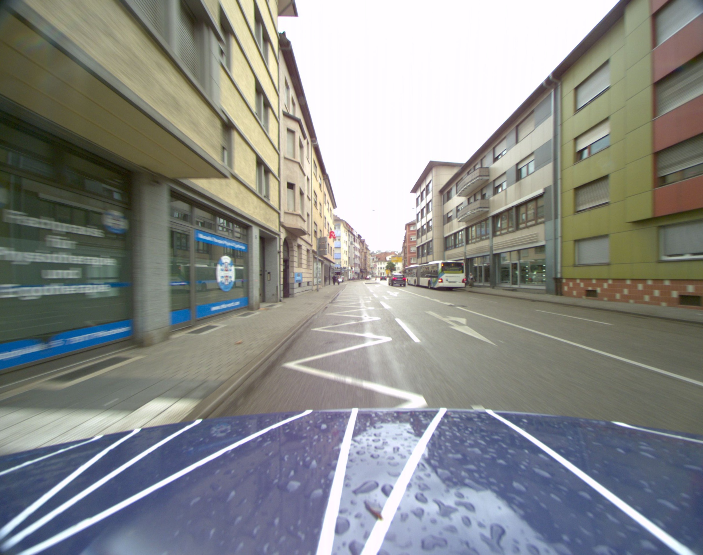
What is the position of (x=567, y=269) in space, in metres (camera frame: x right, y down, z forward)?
(13.08, -0.47, 15.63)

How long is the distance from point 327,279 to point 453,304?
2433 cm

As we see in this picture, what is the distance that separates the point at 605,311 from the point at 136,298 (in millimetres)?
15681

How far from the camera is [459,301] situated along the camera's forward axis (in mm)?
14776

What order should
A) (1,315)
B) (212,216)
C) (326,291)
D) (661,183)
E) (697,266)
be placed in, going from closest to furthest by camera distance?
(1,315) < (212,216) < (697,266) < (661,183) < (326,291)

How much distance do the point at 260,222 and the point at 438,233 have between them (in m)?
32.0

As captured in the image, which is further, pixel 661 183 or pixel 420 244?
pixel 420 244

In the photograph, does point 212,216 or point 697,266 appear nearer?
point 212,216

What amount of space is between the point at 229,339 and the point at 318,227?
2296cm

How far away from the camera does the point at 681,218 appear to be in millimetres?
10011

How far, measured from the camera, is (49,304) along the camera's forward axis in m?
3.69

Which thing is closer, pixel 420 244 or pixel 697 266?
pixel 697 266

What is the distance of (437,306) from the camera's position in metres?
12.3

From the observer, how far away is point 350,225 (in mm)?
77560

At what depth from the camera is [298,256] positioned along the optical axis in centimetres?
1946

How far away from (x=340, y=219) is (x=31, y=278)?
202 feet

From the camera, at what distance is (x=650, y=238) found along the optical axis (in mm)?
11151

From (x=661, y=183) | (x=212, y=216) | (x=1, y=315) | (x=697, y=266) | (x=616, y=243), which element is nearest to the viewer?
(x=1, y=315)

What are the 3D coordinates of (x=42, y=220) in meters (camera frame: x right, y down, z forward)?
(-7.90, -1.46, 6.78)

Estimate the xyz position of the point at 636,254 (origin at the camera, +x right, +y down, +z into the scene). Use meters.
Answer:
(12.99, -1.04, 11.71)

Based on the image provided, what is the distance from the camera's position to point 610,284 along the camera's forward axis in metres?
13.0

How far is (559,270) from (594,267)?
2.43 metres

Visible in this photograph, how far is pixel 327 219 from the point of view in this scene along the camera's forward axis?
121 ft
